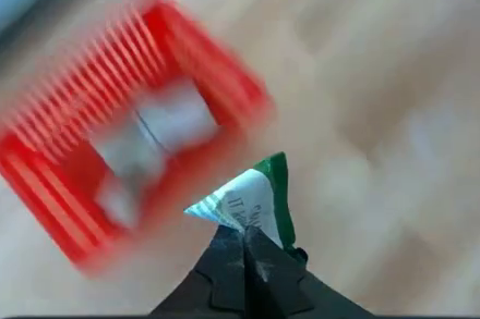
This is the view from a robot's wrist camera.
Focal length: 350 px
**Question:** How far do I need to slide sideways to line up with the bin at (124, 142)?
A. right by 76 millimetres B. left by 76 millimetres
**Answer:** B

